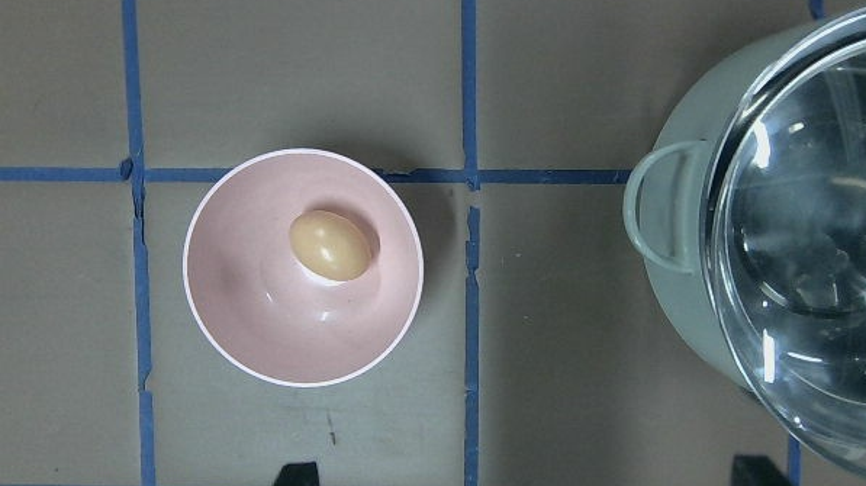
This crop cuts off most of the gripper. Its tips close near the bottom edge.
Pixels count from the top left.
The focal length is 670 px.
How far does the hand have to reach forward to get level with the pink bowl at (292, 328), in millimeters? About 304 millimeters
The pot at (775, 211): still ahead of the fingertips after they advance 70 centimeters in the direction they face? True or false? False
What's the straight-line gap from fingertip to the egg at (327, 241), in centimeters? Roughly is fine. About 31 centimeters
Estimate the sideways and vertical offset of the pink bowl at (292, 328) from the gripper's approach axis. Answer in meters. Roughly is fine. 0.14 meters to the left, 0.04 meters down
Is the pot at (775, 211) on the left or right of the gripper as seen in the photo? Right
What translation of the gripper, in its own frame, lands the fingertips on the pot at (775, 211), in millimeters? 189 millimeters to the right, 41 millimeters up, 293 millimeters forward
